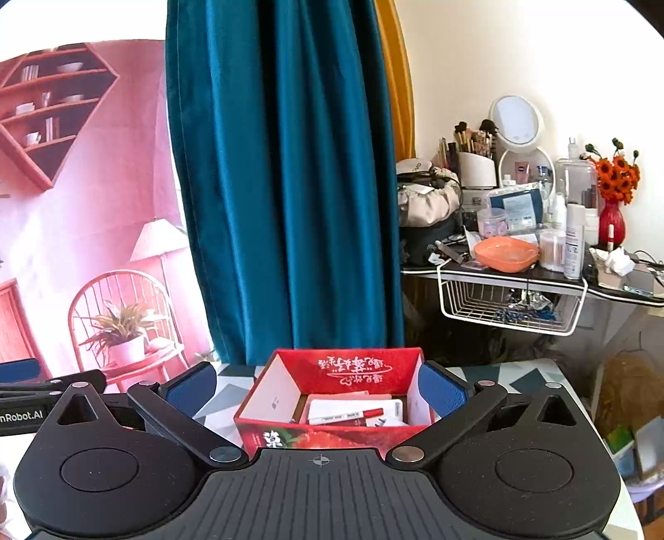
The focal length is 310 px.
What is the true 3D distance from the surface at (509, 293) to the dark dressing table near (518, 278) (inches)? Answer in JSON.
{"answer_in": 6.0}
Tell me if the dark dressing table near (518, 278) is beyond 40 in from the camera. Answer in JSON.
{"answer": false}
Is the surface at (359, 110) or is the surface at (311, 317) the farther one from the camera? Answer in JSON.
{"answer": "surface at (311, 317)"}
Tell me the distance between the camera and the orange bowl near (506, 253). (in inches) Answer in JSON.
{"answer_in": 23.0}
Looking at this photo, is the surface at (201, 228) or the surface at (203, 433) farther from where the picture was taken? Answer in JSON.
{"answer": "surface at (201, 228)"}
